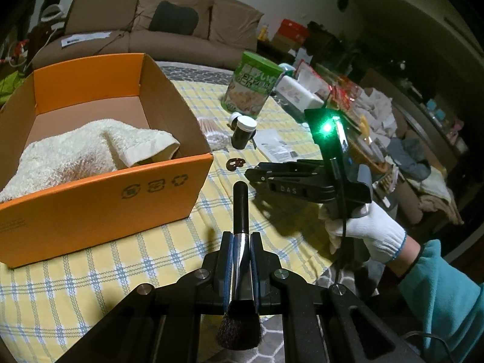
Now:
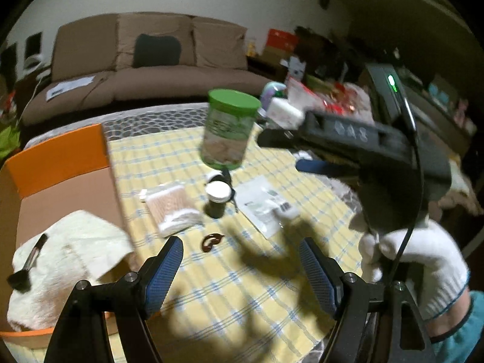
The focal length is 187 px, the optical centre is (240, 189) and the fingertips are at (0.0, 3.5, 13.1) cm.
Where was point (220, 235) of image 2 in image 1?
[243, 161]
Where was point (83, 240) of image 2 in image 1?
[124, 129]
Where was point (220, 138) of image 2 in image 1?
[247, 88]
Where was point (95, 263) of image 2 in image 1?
[135, 148]
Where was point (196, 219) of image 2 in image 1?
[223, 144]
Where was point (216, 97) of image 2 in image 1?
[249, 55]
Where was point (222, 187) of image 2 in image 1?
[250, 120]
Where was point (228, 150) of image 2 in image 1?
[250, 100]
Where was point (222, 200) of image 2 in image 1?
[250, 129]
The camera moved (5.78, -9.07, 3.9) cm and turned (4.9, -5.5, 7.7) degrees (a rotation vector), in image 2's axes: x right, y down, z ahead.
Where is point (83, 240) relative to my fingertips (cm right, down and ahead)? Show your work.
Same point in image 1: (124, 129)
Lens distortion: too large to triangulate
Estimated depth ≈ 15.1 cm
Right of the camera ≈ -17.8 cm
Down from the camera ≈ 5.8 cm
Offset = (right, down, depth) − fingertips = (-17.8, 5.8, 15.1) − (0.0, 3.5, 13.1) = (-17.8, 2.3, 2.0) cm
Between the fingers? no
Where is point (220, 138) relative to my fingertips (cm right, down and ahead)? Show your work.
Same point in image 1: (247, 88)
Lens distortion: too large to triangulate
Estimated depth ≈ 33.2 cm
Right of the camera ≈ -3.6 cm
Down from the camera ≈ -9.4 cm
Offset = (right, down, depth) − fingertips = (-3.6, -9.4, 33.2) − (0.0, 3.5, 13.1) = (-3.6, -12.9, 20.1) cm
Between the fingers? no
